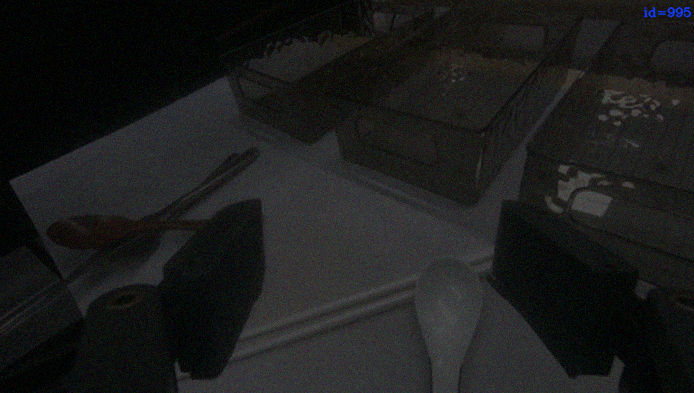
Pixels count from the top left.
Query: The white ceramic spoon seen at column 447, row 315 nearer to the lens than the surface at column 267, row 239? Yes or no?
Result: Yes.
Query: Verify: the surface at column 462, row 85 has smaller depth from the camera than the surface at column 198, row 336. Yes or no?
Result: No.
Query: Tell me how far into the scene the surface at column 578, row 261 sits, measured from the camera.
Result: 6.9 cm.
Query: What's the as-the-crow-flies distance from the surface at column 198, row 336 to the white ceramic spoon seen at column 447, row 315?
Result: 19.0 cm.
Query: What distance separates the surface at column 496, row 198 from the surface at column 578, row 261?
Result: 25.2 cm.
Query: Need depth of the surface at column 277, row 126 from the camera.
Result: 43.4 cm.
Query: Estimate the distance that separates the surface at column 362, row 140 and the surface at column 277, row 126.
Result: 14.3 cm.
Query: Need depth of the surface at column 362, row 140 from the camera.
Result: 33.6 cm.
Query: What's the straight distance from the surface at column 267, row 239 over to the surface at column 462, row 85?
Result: 31.5 cm.
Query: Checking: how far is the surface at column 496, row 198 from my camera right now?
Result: 30.6 cm.
